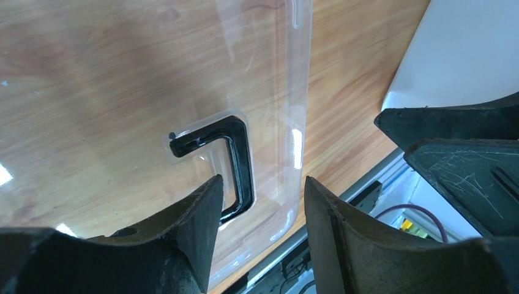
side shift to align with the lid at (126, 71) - Left 6 cm
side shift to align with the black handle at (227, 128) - Left 2 cm
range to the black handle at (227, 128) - 14 cm
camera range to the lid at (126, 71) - 11 cm
